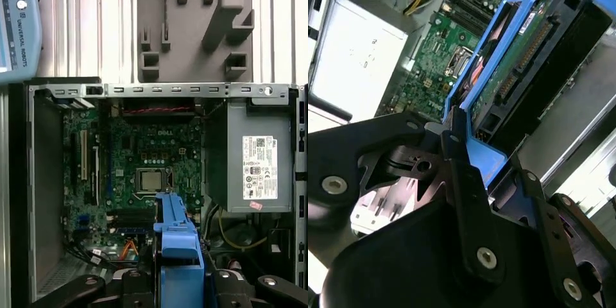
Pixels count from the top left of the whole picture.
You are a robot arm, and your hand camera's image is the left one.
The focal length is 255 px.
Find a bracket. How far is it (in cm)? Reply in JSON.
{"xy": [175, 238], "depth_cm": 13.1}
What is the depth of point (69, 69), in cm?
46.0
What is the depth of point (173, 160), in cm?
44.8
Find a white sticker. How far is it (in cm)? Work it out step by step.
Position in the image: (259, 161)
Endpoints: (260, 136), (260, 199)
Apparent span = 199 - 136 = 63 px
Physical span ≈ 7.7 cm
Distance from the camera = focal length · physical span / apparent span = 255 · 7.7 / 63 = 31.2 cm
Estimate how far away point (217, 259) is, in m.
0.443
